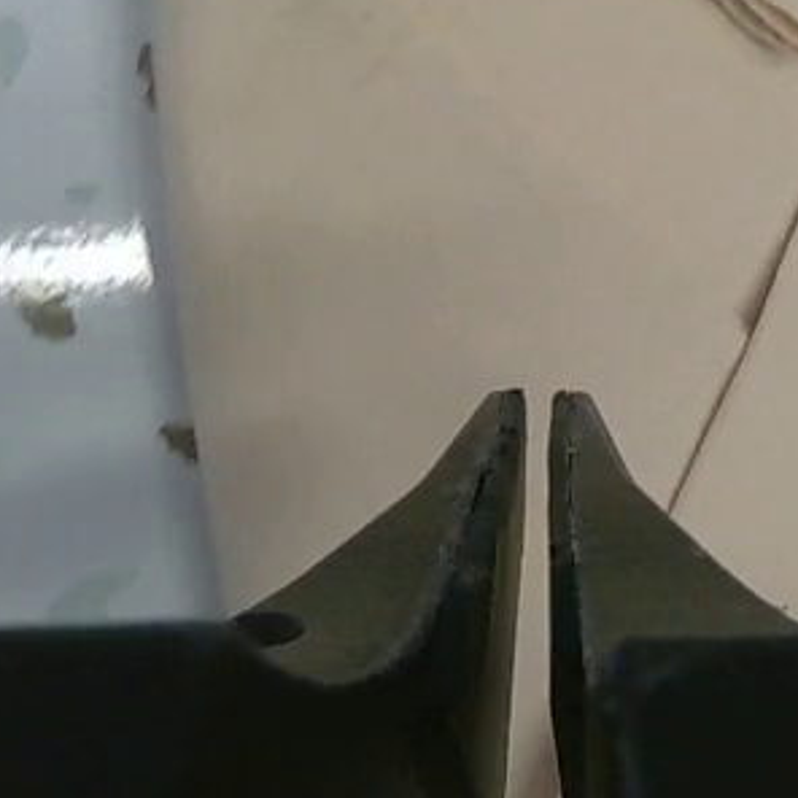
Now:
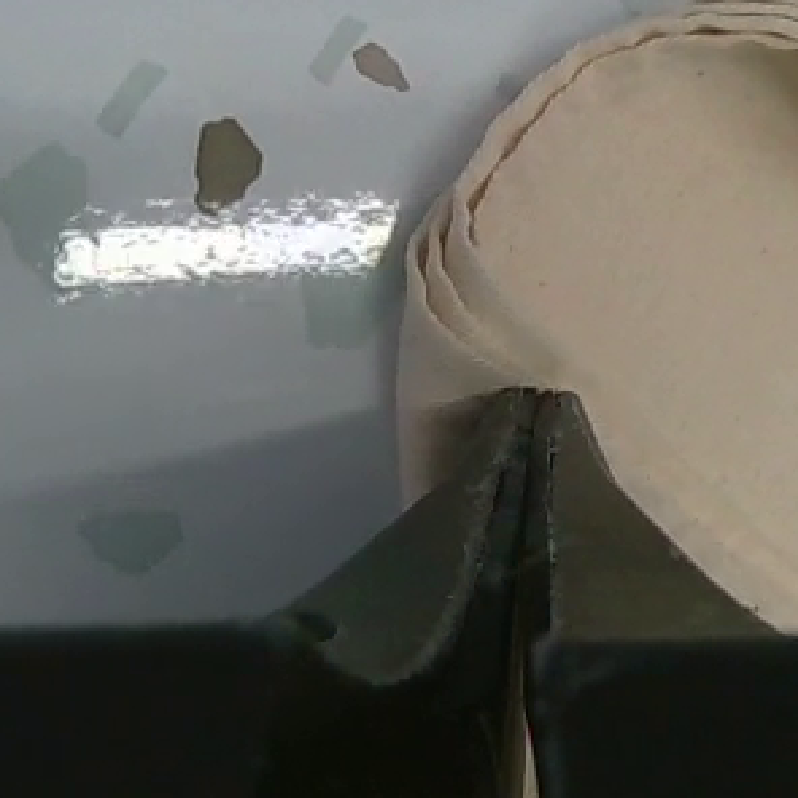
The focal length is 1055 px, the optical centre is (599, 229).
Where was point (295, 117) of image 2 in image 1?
out of view
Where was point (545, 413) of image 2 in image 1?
on the gripper
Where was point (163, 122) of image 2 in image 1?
out of view
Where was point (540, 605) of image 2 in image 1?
on the gripper
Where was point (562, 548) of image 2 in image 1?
on the gripper
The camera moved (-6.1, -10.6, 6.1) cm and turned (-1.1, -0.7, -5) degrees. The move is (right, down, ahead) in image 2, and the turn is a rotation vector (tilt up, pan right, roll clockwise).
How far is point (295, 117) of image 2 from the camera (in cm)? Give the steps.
Match in image 1: out of view, so can't triangulate
Depth by eye: about 14.0 cm
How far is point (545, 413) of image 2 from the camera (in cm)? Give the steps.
Match in image 1: it moves with the camera, so can't triangulate
Depth by eye: about 13.0 cm
